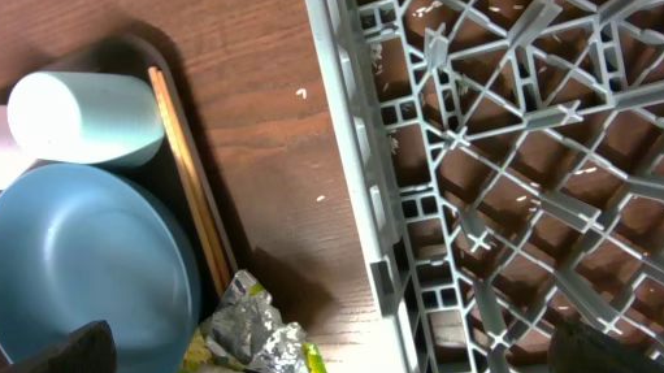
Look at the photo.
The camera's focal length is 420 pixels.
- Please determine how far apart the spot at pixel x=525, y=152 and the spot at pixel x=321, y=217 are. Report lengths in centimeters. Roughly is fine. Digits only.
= 15
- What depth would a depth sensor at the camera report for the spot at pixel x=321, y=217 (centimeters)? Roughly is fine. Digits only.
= 33
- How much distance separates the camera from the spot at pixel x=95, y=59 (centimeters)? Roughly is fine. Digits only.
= 36
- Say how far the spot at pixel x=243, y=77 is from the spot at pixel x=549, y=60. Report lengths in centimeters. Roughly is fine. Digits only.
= 22
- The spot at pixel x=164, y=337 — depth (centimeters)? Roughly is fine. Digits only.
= 37
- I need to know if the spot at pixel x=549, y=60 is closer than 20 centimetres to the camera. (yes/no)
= no
